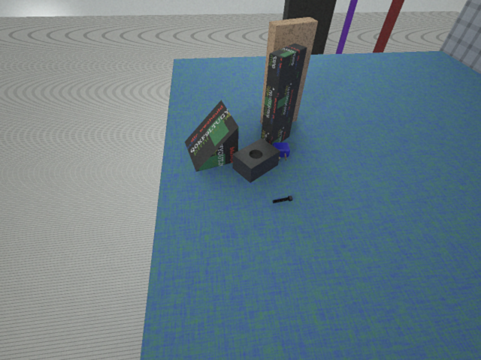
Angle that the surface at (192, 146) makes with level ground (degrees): 44 degrees
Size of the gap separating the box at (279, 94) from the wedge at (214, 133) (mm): 61 millimeters
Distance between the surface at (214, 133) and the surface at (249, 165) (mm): 97 millimeters
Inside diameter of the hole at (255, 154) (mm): 25 millimeters
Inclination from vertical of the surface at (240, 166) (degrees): 1 degree
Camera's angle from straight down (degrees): 43 degrees
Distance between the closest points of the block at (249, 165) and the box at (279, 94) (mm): 17 millimeters
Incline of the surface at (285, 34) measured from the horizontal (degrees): 90 degrees
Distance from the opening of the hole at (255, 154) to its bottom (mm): 9 millimeters
